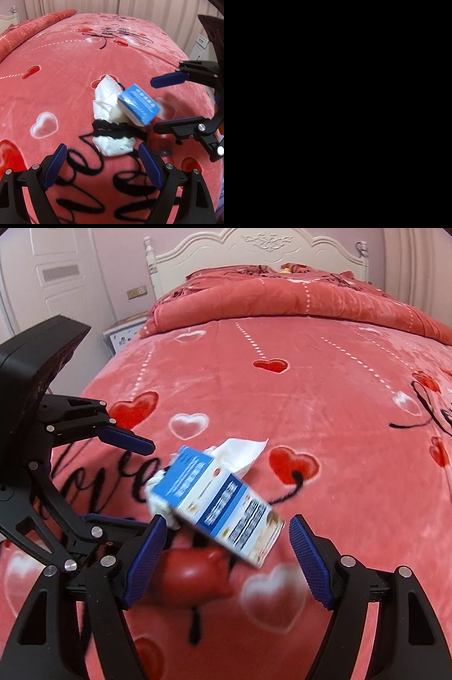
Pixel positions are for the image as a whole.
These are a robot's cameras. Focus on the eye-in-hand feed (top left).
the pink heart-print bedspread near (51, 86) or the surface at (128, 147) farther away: the pink heart-print bedspread near (51, 86)
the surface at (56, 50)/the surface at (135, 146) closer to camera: the surface at (135, 146)
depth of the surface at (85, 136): 13.5 cm
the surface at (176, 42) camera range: 125.5 cm
